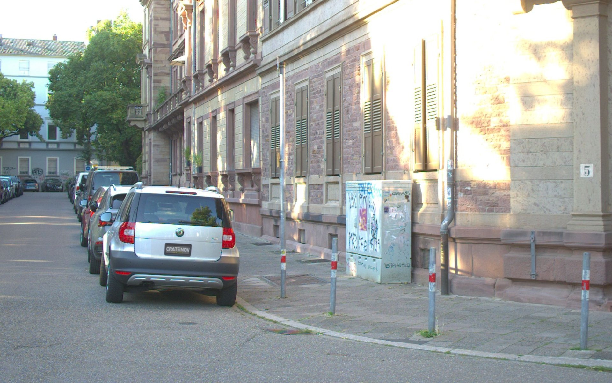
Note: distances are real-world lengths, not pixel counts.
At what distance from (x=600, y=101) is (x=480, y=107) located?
2.00 m

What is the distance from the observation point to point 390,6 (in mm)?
18396

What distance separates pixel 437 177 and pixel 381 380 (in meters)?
7.86

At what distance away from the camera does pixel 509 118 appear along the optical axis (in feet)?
48.8

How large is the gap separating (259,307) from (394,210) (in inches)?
118

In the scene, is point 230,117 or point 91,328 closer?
point 91,328

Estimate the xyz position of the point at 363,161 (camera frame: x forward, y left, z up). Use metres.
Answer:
(20.71, -1.13, 0.50)

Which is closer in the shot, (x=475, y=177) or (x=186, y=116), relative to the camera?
(x=475, y=177)

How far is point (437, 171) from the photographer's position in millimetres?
16695

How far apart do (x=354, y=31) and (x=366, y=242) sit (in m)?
4.75

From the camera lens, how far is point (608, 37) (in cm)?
1361

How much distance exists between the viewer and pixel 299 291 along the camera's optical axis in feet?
55.1

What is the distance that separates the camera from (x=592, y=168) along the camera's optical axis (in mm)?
13769

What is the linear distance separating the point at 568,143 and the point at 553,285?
185 cm

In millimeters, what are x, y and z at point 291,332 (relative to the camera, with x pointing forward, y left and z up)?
(12864, 146, -1690)

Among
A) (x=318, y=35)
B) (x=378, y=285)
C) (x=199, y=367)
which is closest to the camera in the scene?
(x=199, y=367)

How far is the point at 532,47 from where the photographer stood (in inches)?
572

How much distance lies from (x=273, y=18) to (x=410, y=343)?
18.5 metres

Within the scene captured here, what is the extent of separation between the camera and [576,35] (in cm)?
1404

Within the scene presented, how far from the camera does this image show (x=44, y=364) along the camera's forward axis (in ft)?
31.1

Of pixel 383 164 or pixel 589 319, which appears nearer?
pixel 589 319

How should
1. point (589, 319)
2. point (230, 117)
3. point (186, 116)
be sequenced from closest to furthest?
point (589, 319)
point (230, 117)
point (186, 116)

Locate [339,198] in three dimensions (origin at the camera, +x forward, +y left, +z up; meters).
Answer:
(22.53, -0.74, -0.22)
